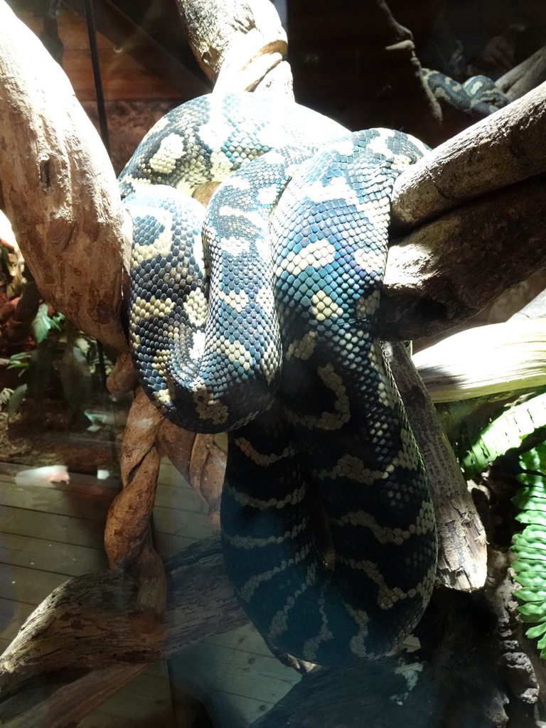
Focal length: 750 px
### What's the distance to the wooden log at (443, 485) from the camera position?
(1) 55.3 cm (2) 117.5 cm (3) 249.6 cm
(1) 55.3 cm

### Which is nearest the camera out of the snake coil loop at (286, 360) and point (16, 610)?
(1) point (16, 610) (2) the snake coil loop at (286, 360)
(2) the snake coil loop at (286, 360)

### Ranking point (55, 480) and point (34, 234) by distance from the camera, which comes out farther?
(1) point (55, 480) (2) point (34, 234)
(1) point (55, 480)

